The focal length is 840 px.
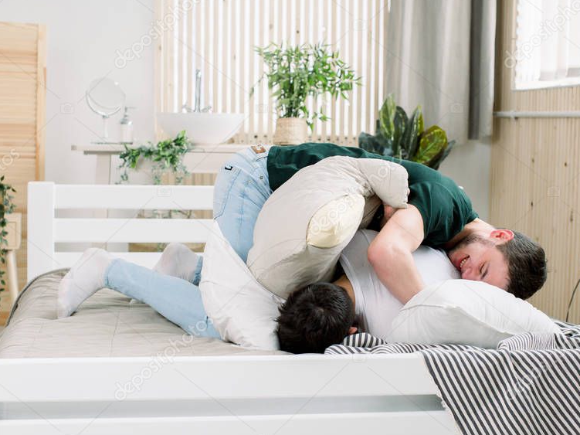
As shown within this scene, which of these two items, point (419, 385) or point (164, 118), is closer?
point (419, 385)

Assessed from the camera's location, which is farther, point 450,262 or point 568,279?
point 568,279

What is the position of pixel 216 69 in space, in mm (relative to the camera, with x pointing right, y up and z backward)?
(-381, 771, -4386)

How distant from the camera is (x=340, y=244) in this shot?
157 cm

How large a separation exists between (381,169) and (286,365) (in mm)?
495

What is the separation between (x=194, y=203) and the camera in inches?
121

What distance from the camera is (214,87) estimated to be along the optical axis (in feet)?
14.4

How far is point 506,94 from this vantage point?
4.20 metres

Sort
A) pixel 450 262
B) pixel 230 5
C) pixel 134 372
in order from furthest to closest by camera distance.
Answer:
pixel 230 5, pixel 450 262, pixel 134 372

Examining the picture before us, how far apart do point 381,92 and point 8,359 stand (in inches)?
131

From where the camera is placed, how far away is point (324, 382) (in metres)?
1.46

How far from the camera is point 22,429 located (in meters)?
1.41

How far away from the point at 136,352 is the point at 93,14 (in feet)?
9.77

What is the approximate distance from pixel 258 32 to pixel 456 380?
3.23 m

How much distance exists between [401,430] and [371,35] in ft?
10.7

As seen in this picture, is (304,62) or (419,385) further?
(304,62)

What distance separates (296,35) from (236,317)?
9.75 feet

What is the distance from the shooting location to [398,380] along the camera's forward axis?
57.8 inches

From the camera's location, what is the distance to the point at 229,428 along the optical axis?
145 cm

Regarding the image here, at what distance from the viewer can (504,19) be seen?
4.20 m

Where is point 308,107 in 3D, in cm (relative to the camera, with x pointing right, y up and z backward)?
(10, 58, -446)

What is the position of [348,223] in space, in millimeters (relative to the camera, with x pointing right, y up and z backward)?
(110, -12, -1563)

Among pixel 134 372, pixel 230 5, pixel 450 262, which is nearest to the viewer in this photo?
pixel 134 372
